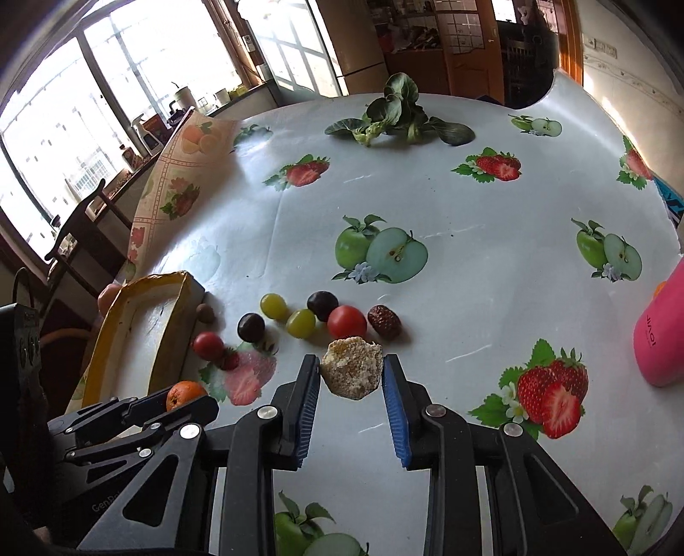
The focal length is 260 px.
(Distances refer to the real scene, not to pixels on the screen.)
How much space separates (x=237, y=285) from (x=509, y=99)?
2605mm

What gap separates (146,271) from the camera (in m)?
0.38

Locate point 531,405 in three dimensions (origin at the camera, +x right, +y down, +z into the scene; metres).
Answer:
(0.123, 0.075, 0.134)

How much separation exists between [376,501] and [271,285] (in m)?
0.22

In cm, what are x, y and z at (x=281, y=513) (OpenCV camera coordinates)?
(-4.9, 15.9, 13.7)

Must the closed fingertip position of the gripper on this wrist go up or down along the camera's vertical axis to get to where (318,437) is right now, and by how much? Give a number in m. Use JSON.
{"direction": "down", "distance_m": 0.069}

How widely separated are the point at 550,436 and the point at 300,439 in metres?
0.16

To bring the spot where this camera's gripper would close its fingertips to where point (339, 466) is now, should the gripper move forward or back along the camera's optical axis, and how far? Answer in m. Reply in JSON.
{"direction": "forward", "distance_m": 0.025}

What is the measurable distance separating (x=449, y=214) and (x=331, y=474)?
25.3 cm

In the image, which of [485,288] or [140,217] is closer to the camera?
[485,288]

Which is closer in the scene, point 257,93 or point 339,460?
point 339,460

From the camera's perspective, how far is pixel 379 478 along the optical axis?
0.14 m

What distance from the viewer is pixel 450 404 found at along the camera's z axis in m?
0.16

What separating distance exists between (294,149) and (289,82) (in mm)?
1428

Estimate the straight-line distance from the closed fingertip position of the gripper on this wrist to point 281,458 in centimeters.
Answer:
7.0

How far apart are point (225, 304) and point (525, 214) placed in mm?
341

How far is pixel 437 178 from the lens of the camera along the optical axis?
0.898 feet

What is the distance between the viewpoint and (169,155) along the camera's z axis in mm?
365

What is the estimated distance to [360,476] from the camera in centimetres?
14.6

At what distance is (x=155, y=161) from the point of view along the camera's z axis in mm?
932

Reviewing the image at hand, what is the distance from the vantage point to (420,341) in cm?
19.3

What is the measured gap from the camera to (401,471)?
0.14m

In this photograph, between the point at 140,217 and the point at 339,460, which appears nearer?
the point at 339,460

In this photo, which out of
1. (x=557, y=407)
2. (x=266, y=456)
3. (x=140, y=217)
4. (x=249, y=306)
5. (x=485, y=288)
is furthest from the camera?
(x=140, y=217)

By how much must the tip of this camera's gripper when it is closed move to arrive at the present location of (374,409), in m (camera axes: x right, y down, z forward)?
(0.017, 0.045, 0.044)

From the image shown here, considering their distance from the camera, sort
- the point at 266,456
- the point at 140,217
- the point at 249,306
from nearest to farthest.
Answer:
the point at 266,456 → the point at 249,306 → the point at 140,217

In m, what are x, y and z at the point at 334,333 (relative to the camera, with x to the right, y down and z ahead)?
(-0.011, 0.031, 0.202)
